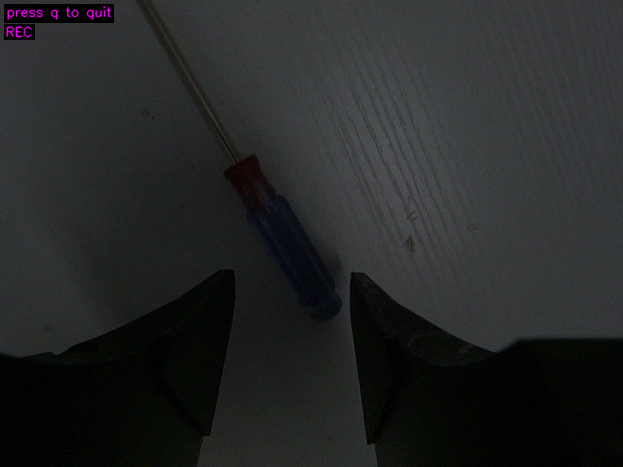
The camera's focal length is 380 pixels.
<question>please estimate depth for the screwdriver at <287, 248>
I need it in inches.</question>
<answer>about 6.0 in</answer>
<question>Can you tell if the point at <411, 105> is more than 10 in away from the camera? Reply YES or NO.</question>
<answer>NO</answer>
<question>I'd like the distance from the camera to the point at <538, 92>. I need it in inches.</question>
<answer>about 6.1 in</answer>
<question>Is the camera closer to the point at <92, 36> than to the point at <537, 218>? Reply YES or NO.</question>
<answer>YES</answer>
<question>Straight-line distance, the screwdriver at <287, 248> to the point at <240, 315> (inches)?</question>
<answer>about 1.6 in</answer>
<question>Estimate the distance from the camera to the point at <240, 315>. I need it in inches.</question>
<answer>about 6.7 in</answer>
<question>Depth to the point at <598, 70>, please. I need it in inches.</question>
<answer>about 6.0 in</answer>
